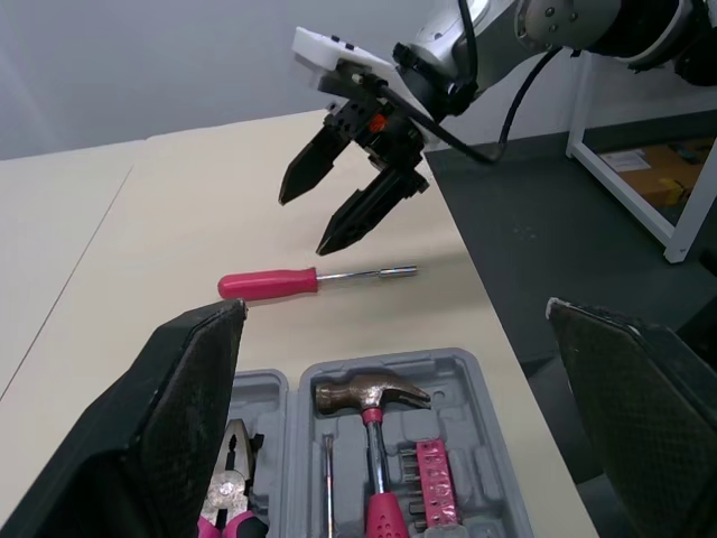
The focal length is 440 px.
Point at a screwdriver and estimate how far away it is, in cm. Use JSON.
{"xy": [282, 283], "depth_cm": 37.3}
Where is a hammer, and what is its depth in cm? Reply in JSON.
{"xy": [364, 392], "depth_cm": 27.9}
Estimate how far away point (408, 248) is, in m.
0.414
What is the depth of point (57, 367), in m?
0.348
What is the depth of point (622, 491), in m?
0.075
